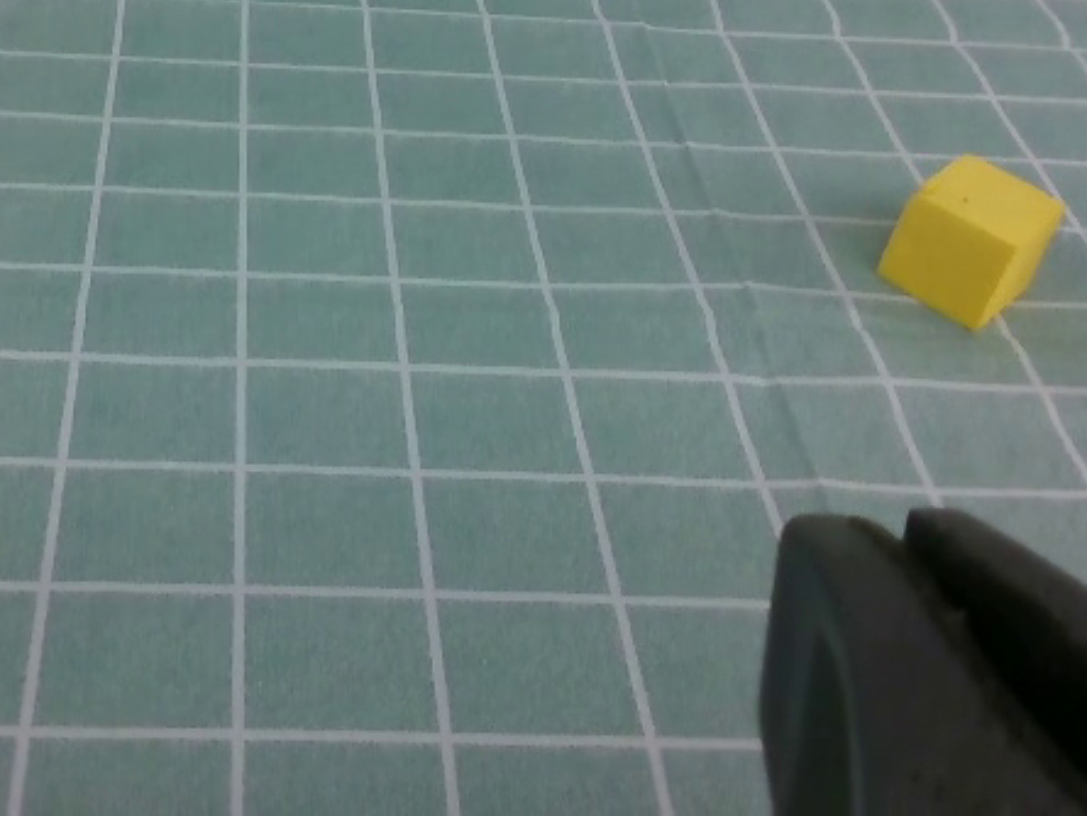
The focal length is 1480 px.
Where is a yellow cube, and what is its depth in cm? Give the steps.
Location: (970, 235)
Edges: (935, 308), (1003, 172)
Apparent size = √((1003 − 935)² + (308 − 172)²) = 152 px
Physical size ≈ 4.8 cm
Distance = focal length × physical size / apparent size = 1480 × 4.8 / 152 = 46.7 cm
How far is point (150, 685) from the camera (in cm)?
34.7
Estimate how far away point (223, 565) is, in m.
0.38
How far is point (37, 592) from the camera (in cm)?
36.5
